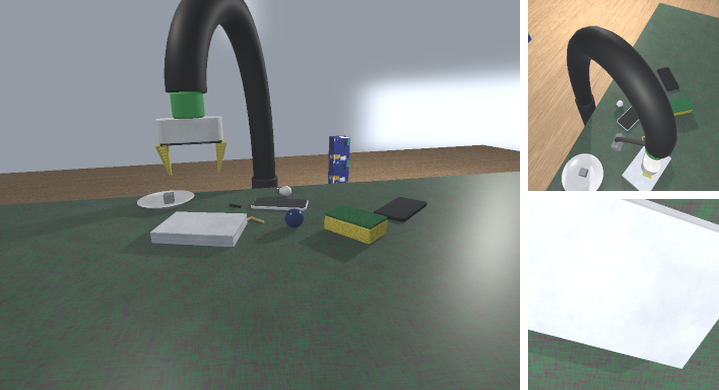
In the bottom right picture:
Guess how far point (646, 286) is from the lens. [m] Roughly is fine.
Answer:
about 0.22 metres
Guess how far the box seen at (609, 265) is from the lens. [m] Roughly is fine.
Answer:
about 0.21 metres
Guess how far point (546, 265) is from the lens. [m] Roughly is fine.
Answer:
about 0.20 metres
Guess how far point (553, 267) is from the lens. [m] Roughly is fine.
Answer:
about 0.20 metres
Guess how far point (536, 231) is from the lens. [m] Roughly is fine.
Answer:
about 0.19 metres
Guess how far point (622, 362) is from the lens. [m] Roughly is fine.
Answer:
about 0.29 metres
